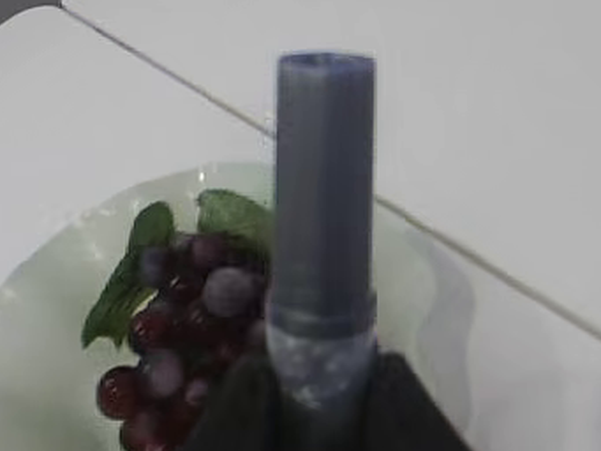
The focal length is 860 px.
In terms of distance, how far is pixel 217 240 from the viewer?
397mm

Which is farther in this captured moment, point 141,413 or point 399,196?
point 399,196

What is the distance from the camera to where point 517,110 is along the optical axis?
49.4 cm

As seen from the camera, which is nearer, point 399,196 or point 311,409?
point 311,409

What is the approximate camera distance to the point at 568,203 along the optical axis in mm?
439

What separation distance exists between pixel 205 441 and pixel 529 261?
1.149ft

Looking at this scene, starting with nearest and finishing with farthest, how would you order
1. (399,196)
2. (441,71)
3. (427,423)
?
(427,423) < (399,196) < (441,71)

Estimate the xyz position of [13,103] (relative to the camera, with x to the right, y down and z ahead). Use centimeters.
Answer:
(-21.1, -9.0, 64.1)

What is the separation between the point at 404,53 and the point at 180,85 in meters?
0.157

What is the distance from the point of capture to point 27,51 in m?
0.686

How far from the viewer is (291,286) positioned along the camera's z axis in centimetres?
10.3

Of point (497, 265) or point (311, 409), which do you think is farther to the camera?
point (497, 265)

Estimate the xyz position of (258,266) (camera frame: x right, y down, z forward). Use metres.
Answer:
(-0.020, 0.019, 0.401)

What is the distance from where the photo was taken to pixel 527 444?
0.362 metres

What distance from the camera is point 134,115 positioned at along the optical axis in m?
0.590

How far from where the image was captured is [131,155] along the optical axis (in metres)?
0.562

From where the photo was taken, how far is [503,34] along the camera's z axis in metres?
0.542

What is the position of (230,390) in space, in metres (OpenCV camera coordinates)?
(-0.009, 0.020, 0.107)

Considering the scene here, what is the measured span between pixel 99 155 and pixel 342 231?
49.2cm

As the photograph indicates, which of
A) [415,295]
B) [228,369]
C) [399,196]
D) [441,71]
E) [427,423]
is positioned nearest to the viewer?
[427,423]

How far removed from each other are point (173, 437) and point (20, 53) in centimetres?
45.0

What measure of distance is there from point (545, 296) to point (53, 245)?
9.66 inches
